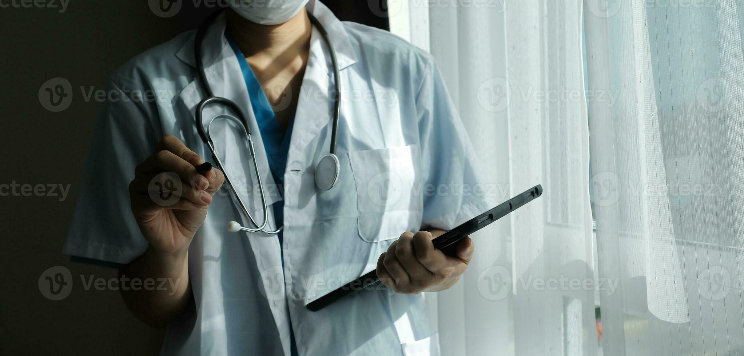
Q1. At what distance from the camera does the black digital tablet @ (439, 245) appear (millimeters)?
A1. 517 millimeters

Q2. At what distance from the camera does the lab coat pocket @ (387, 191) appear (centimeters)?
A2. 65.4 centimeters

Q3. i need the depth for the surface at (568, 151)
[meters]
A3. 0.649 meters

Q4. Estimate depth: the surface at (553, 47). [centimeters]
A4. 66.3 centimeters

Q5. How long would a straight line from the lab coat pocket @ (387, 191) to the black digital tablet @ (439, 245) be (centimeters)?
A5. 15.3 centimeters

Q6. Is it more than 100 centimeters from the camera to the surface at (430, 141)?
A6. no

